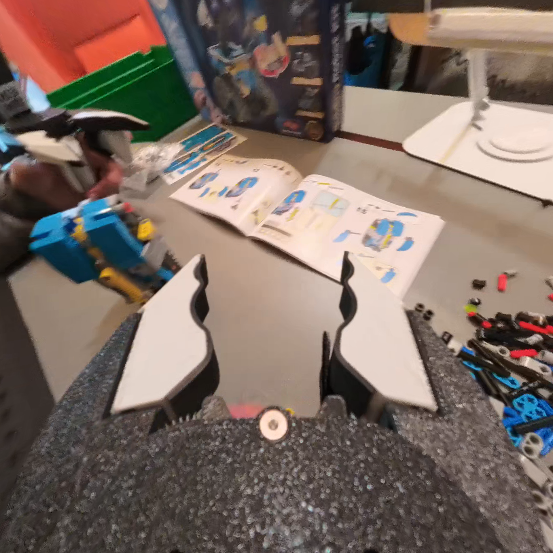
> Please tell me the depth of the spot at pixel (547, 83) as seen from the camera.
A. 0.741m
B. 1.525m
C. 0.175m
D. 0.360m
B. 1.525m
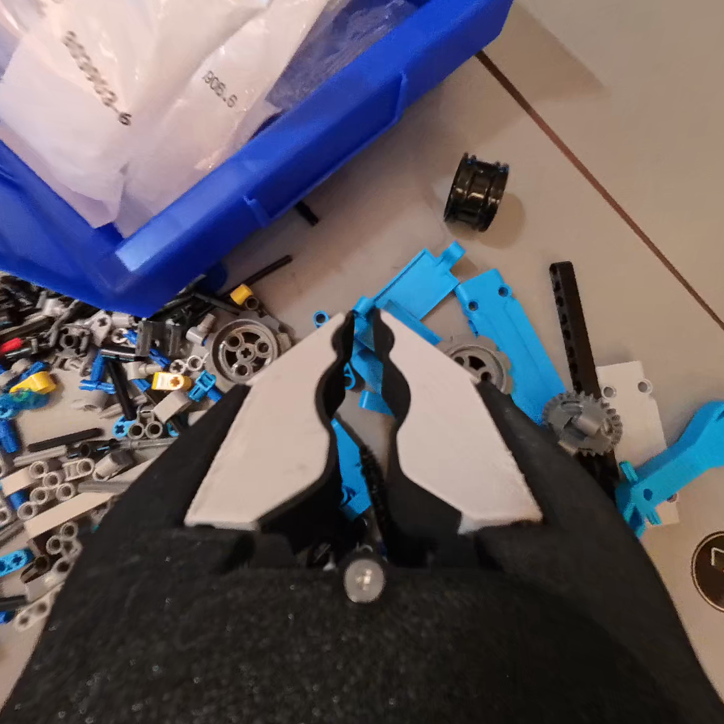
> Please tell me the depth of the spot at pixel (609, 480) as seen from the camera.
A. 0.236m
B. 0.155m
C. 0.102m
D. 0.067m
B. 0.155m
